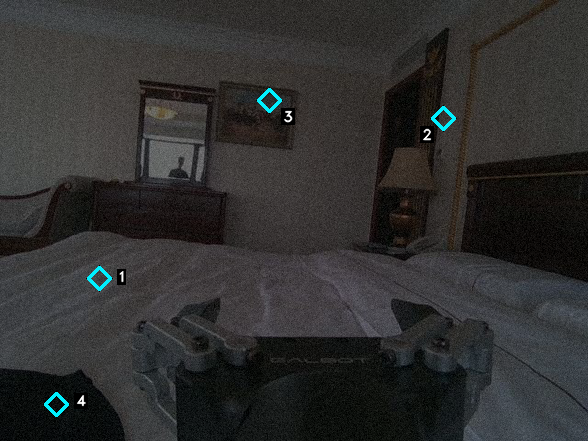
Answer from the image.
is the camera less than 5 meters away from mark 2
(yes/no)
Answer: Yes.
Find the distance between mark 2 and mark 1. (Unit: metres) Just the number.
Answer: 2.42
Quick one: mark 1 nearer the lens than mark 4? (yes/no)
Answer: No.
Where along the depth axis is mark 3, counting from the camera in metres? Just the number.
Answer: 3.53
